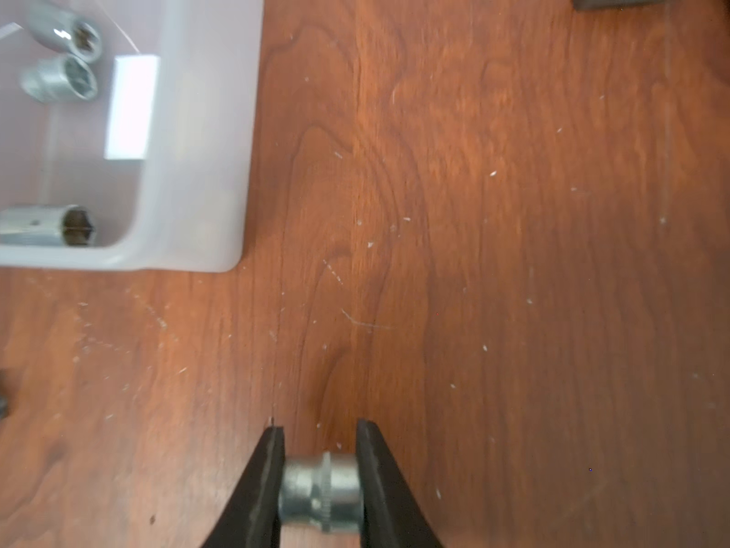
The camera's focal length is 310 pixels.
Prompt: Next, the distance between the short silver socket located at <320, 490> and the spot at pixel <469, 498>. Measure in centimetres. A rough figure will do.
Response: Straight line: 7 centimetres.

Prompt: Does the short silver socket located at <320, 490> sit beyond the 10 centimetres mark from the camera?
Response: no

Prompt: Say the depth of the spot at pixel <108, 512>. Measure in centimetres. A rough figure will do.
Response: The spot at pixel <108, 512> sits about 10 centimetres away.

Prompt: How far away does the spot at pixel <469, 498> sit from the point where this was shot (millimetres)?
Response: 117 millimetres.

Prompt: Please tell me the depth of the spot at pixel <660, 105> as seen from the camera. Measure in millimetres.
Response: 140 millimetres or so.

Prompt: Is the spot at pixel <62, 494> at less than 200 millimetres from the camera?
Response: yes

